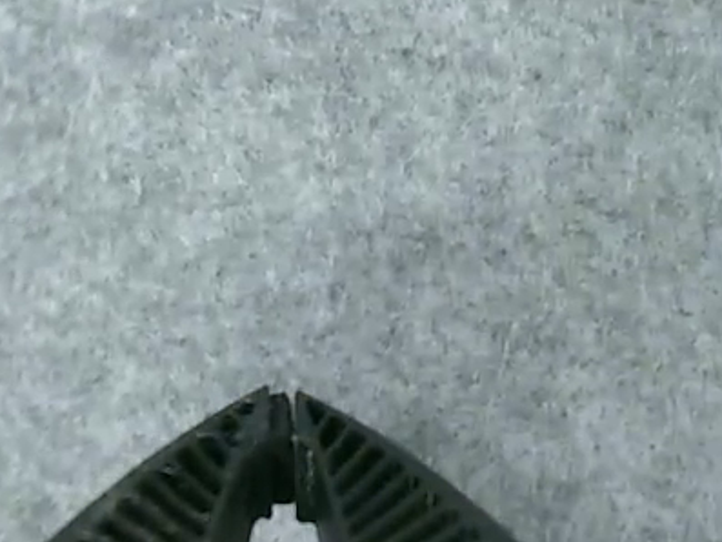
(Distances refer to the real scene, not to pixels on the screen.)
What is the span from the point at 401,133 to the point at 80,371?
2.87 inches

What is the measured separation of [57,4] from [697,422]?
0.467 feet

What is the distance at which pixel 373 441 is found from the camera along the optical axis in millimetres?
117

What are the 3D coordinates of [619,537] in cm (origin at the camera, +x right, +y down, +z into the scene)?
(4.9, 5.1, 15.6)

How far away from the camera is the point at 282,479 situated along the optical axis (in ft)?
0.41

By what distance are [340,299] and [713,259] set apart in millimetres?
75

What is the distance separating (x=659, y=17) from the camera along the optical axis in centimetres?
16.7

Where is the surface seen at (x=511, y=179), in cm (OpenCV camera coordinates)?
(2.9, -1.8, 16.0)

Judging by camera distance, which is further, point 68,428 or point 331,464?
point 68,428

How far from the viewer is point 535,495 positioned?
0.507ft

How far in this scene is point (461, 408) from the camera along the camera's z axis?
154mm

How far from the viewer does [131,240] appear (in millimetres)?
148

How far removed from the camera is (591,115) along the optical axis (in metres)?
0.16

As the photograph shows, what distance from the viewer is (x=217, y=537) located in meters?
0.10

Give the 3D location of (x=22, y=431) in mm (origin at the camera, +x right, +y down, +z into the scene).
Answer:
(-59, 28, 143)

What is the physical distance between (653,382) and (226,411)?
85mm

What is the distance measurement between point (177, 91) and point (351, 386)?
2.45 inches

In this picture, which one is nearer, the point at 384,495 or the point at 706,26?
the point at 384,495

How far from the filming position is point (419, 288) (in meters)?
0.15

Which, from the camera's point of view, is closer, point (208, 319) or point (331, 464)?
point (331, 464)

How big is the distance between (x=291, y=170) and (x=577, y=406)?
0.07 meters
